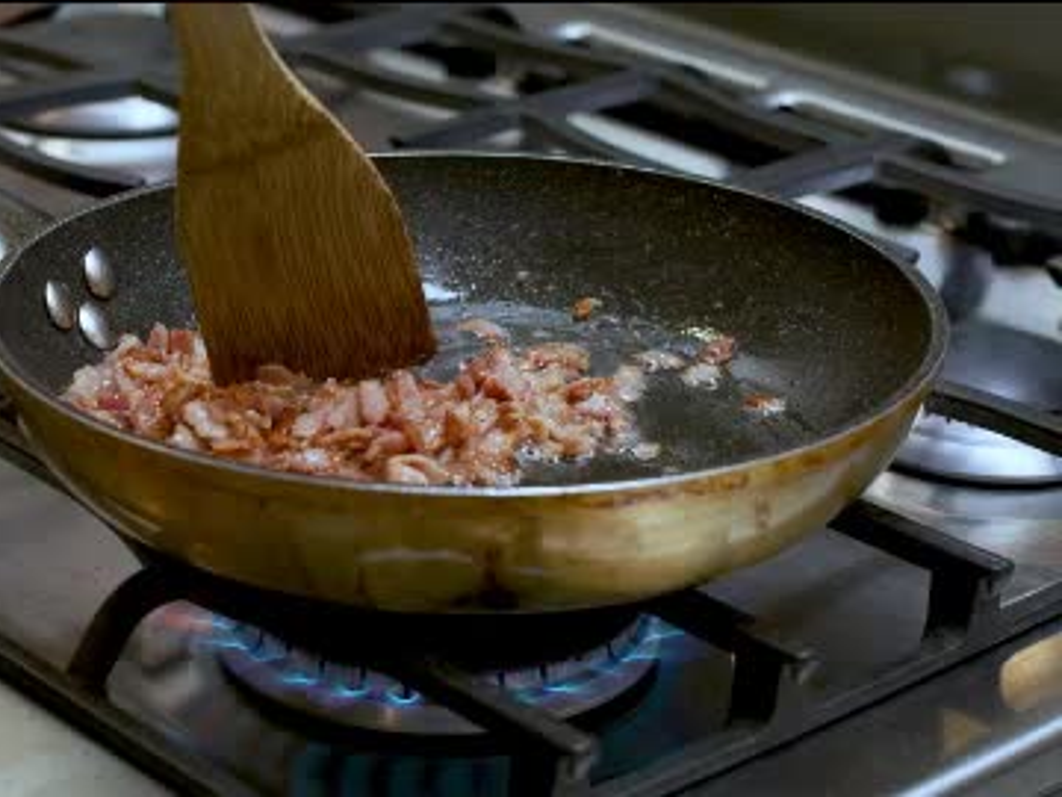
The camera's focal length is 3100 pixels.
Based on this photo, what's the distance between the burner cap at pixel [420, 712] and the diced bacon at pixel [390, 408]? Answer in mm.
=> 94 millimeters
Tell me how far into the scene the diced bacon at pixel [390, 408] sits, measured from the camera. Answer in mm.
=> 831 millimeters
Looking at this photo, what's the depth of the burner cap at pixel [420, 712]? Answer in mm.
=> 776 millimeters
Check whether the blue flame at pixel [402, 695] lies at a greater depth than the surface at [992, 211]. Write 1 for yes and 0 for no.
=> 0
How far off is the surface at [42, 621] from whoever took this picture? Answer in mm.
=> 811 millimeters
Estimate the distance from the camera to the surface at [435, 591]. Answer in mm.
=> 725 millimeters
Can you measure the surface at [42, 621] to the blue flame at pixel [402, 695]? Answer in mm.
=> 100 millimeters
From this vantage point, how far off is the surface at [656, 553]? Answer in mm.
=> 725 millimeters
